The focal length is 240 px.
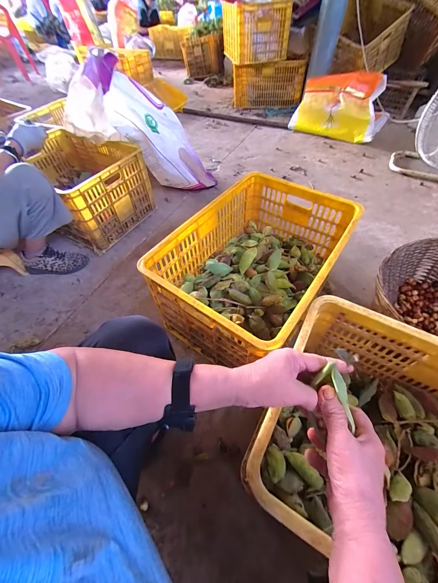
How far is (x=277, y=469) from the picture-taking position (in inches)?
19.58

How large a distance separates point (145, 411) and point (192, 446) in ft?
1.480

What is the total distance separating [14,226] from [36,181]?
17.3 centimetres

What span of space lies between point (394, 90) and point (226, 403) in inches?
102.74

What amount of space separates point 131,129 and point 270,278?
87.4 centimetres

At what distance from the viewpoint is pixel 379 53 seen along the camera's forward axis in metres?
1.717

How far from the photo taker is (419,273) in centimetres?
88.2

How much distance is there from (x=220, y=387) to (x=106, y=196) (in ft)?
3.261

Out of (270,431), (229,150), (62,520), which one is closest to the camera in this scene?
(62,520)

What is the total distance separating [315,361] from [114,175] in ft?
3.453

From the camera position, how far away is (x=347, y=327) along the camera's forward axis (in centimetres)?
57.9

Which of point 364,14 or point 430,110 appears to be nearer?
point 430,110

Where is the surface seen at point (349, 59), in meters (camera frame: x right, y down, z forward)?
(1.039, -1.851, 1.925)

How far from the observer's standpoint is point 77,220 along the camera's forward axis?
97.1 cm

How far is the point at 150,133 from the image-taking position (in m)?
1.068

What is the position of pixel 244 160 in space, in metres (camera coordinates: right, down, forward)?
(0.169, -0.870, 1.609)

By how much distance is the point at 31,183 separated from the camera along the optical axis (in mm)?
710

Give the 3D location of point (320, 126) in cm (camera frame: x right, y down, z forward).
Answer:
(73.6, -119.4, 175.7)

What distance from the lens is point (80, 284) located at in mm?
1002

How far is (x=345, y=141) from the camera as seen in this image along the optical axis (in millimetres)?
1696

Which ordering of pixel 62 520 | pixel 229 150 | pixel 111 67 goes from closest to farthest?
pixel 62 520 < pixel 111 67 < pixel 229 150

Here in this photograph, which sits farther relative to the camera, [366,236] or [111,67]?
[366,236]

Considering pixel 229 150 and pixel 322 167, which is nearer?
pixel 322 167
